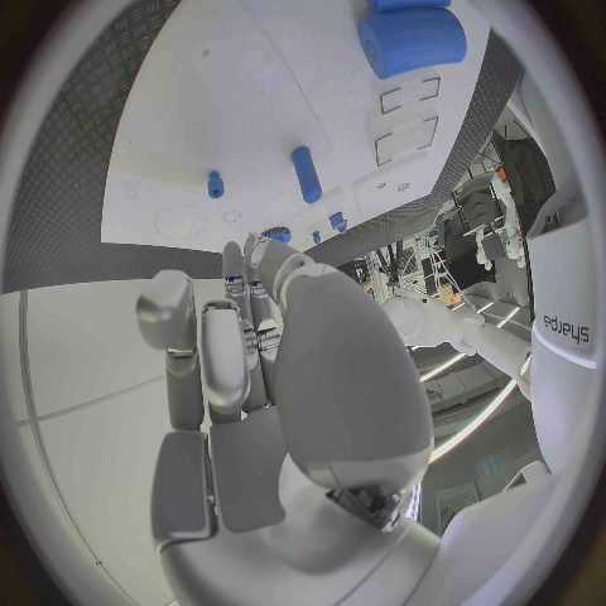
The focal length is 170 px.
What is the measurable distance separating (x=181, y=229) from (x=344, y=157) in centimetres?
20.5

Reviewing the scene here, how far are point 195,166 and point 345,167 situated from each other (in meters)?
0.156

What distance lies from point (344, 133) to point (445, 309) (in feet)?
1.426

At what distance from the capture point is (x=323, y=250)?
0.478 meters

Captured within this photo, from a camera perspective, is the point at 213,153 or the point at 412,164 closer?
the point at 213,153

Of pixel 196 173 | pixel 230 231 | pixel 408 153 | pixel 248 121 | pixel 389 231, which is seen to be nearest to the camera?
pixel 248 121

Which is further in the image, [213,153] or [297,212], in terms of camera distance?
[297,212]

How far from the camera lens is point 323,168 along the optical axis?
0.164m

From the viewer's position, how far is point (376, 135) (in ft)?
0.386

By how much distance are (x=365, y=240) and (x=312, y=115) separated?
1.462 ft

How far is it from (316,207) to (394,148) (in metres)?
0.132

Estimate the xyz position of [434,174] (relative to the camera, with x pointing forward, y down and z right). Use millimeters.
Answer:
(205, -176, 236)

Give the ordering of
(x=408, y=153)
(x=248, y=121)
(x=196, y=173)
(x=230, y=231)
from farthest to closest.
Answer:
(x=230, y=231), (x=408, y=153), (x=196, y=173), (x=248, y=121)

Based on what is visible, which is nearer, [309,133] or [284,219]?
[309,133]

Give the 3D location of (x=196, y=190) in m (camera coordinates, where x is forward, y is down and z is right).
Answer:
(0.134, -0.087, -0.098)

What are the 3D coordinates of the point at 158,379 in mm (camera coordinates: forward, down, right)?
(781, 371, -834)

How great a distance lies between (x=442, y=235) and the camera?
1.452 meters

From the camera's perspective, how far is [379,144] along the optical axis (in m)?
0.122

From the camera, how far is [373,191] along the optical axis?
0.745ft

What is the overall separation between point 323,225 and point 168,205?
26.1 centimetres

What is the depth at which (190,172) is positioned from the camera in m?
0.112

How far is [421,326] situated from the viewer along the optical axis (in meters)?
0.343

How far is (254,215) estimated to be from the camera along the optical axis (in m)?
0.215
